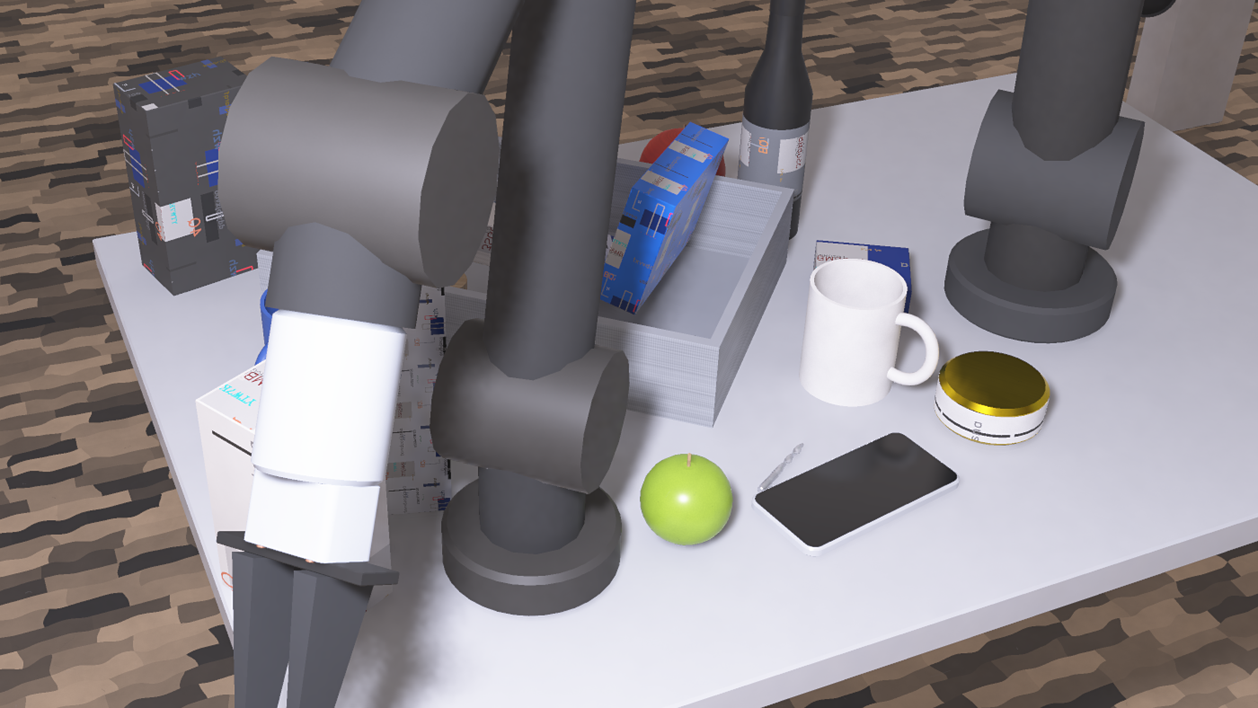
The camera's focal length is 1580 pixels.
estimated depth of the mug seen at 857,336	1.21 metres
the point at 852,465 depth estimate	1.17 metres
the box seen at 181,172 z distance from camera	1.28 metres
camera-to-point at 617,296 distance	1.25 metres
the mug seen at 857,336 to the box seen at 181,172 straight line	0.56 metres
